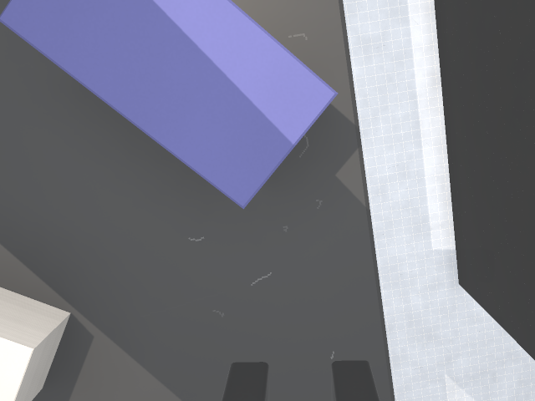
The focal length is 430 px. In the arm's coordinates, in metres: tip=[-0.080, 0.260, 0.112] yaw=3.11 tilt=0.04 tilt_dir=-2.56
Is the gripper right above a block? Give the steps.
Block: at (185, 78)
Going straight down, the gripper lands at: (292, 269)
Offset right in the image ≈ -0.029 m
Offset up in the image ≈ 0.073 m
Image right, in the arm's axes = (cos(yaw), sin(yaw)) = (cos(3.11), sin(3.11)) = (-1.000, 0.032)
Image up, in the arm's axes = (-sin(yaw), cos(yaw)) = (-0.032, -1.000)
Move = offset right * image right + offset up * image up = -0.029 * (-1.000, 0.032) + 0.073 * (-0.032, -1.000) = (0.027, -0.074) m
Goal = tip + move = (-0.080, 0.260) + (0.027, -0.074) = (-0.053, 0.186) m
Length of the move = sqrt(0.027^2 + (-0.074)^2) = 0.079 m
Lined up (within 0.02 m)? 0.079 >= 0.02, so no
